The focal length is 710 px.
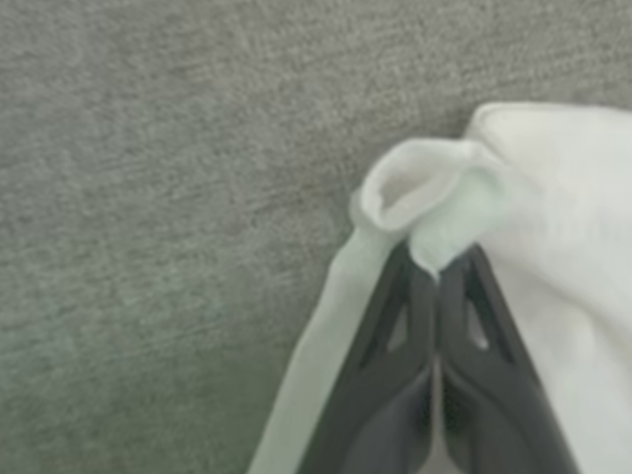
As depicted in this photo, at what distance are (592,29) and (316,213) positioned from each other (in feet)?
0.16

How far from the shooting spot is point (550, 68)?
0.10 meters

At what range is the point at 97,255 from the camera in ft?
0.33

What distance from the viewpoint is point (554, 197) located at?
3.99 inches

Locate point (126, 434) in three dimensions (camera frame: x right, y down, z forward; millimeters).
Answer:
(-26, 27, 103)

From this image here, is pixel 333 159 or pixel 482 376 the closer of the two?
pixel 482 376

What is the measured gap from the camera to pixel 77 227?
100mm

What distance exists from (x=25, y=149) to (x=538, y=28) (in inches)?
2.88

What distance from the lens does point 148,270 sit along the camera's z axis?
0.10m

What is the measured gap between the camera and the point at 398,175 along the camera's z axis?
0.323 ft

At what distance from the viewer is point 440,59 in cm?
9.9

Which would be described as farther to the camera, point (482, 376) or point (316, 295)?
point (316, 295)

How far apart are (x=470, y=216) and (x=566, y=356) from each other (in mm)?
28

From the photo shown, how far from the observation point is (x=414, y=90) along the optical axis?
0.10 meters

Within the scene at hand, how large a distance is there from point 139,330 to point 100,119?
0.03 meters

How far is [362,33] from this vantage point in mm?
98

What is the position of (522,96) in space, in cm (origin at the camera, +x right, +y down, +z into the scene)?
(3.0, -2.1, 9.9)

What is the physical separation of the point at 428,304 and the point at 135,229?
1.63 inches

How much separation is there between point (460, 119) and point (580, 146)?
1.9 centimetres

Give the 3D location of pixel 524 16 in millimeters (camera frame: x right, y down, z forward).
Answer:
(30, -32, 98)
